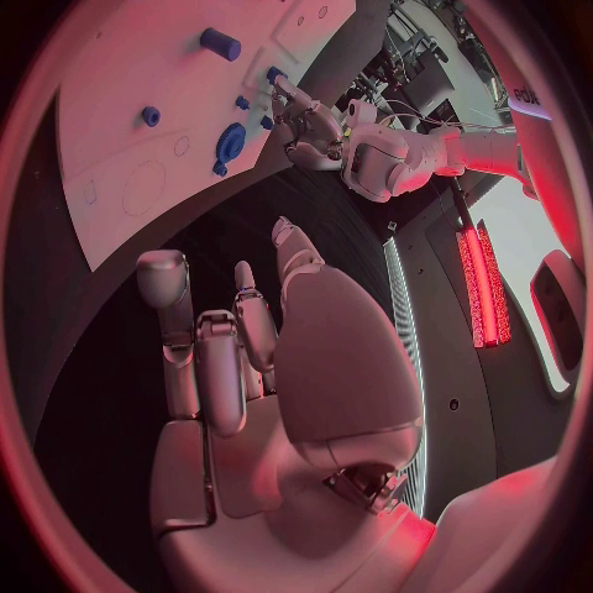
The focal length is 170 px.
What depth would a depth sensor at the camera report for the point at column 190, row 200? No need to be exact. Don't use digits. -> Twenty-six centimetres
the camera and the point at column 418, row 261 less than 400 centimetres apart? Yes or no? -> Yes
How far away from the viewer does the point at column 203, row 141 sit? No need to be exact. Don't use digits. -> Eighteen centimetres
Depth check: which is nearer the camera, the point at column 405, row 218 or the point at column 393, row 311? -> The point at column 393, row 311
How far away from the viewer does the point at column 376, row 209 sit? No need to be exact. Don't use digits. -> Two hundred fourteen centimetres
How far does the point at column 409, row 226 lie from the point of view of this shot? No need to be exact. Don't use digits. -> Two hundred ten centimetres
